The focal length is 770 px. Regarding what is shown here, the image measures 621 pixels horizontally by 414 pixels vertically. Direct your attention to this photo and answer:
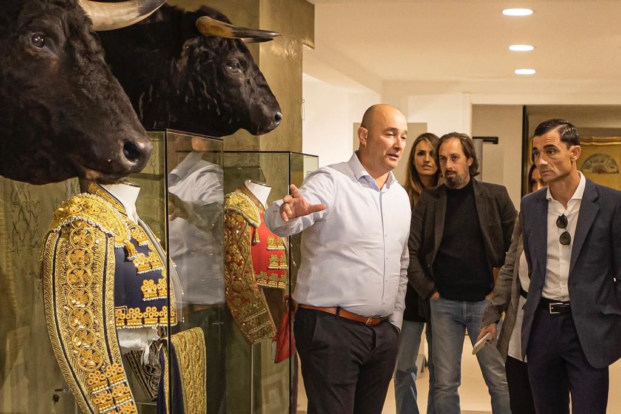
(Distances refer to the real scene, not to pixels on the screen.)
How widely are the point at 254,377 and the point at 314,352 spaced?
1.44 feet

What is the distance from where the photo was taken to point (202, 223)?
8.36 feet

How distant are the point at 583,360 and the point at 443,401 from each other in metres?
1.07

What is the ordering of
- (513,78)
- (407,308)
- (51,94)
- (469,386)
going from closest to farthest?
(51,94) < (407,308) < (469,386) < (513,78)

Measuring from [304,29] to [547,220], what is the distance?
1.99m

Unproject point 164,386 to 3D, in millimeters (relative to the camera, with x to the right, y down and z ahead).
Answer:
(-427, 523, 2256)

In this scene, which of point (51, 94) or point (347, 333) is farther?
point (347, 333)

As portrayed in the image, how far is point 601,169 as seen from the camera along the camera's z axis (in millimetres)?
12617

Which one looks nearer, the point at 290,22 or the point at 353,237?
the point at 353,237

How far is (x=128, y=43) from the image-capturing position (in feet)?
9.49

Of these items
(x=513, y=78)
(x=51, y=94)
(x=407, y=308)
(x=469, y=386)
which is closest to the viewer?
(x=51, y=94)

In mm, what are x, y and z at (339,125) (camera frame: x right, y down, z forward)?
(355, -980, 9336)

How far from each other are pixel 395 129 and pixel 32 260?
1.39 metres

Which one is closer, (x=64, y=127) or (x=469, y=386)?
(x=64, y=127)

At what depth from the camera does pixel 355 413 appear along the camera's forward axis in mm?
3008

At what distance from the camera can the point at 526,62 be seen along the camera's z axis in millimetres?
7605

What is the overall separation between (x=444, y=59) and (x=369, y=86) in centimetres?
133

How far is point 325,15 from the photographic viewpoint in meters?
5.38

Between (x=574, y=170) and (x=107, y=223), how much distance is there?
1.85 m

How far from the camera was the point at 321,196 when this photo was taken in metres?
2.83

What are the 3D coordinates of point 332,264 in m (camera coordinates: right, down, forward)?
(0.08, 0.21, 2.86)

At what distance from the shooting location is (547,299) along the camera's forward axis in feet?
9.86

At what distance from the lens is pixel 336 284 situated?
284cm
